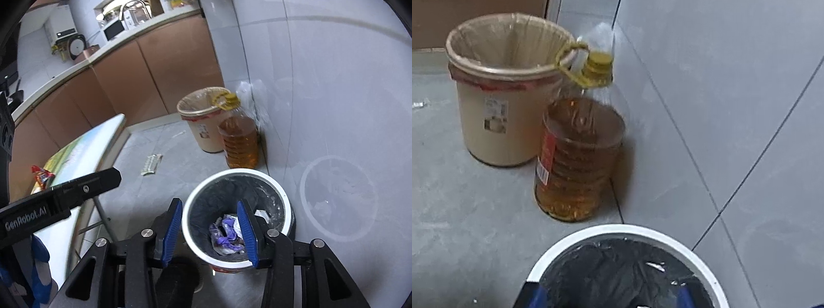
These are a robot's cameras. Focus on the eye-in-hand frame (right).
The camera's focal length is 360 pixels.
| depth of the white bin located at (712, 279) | 43.3 centimetres. |
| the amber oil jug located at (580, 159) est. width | 14.0 centimetres. |
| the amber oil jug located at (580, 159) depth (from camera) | 63.3 centimetres. |
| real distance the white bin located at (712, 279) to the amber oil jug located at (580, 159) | 31.9 centimetres. |
